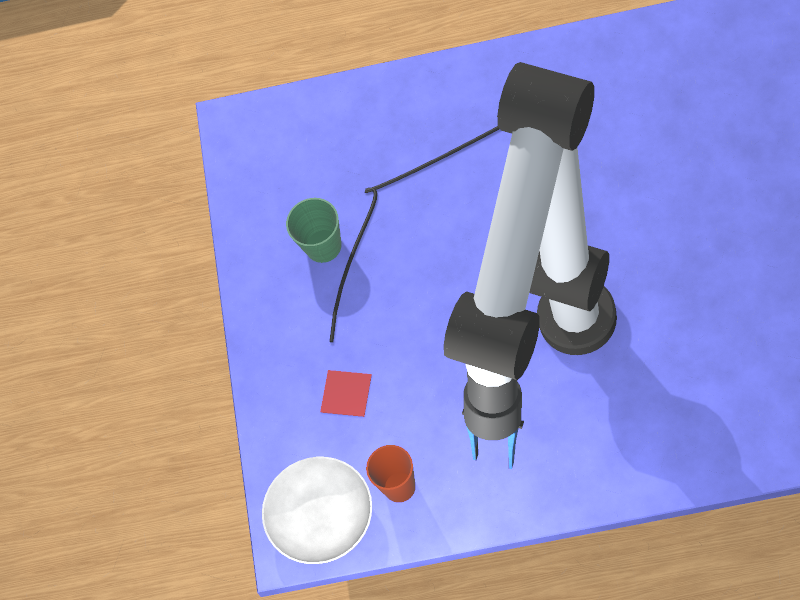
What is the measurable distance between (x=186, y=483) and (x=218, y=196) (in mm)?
772

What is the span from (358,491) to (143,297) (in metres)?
1.13

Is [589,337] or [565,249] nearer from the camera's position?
[565,249]

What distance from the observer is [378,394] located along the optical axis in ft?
11.54

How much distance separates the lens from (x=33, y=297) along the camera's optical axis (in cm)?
447.4

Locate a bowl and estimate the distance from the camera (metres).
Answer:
(317, 510), 3.453 metres

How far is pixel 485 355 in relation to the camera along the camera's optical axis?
2.96 meters

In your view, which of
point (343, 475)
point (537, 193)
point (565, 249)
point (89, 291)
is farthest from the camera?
point (89, 291)

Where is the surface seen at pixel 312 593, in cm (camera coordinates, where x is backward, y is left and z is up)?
(-413.7, 16.1, -54.1)

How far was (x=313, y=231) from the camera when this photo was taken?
11.933ft

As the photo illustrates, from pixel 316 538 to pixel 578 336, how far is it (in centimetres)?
50.9

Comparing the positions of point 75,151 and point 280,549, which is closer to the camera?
point 280,549

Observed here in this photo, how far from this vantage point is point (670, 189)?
11.726 feet

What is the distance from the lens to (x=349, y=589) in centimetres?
412.9

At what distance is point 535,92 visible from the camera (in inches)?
114.50

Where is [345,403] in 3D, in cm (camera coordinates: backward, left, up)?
(-351.7, 8.5, -16.2)

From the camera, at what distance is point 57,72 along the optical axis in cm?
467.3

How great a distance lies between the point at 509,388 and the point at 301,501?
54.0 centimetres
